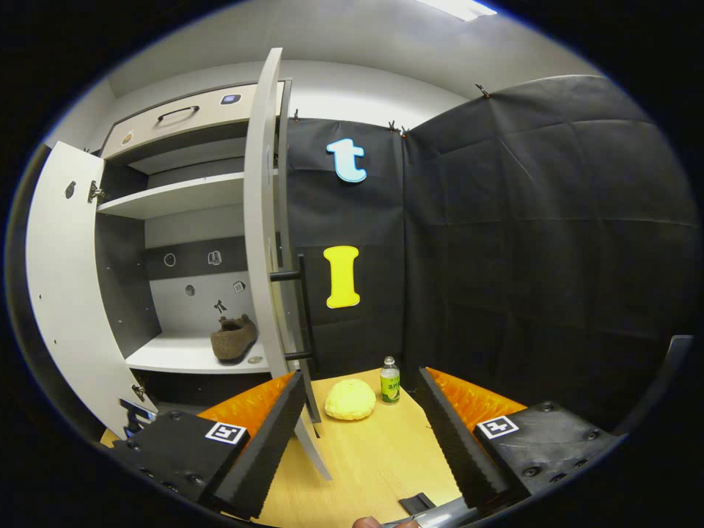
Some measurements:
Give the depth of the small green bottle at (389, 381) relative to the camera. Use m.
Looks like 0.694 metres.
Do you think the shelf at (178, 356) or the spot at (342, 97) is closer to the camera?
Looks like the shelf at (178, 356).
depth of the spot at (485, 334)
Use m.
Maybe 0.843 metres.
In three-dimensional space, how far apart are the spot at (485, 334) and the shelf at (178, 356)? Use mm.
Somewhere around 1095 millimetres.
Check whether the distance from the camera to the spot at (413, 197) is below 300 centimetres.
Yes.
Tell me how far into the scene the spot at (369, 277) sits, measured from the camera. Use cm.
Somewhere near 123.5 centimetres.
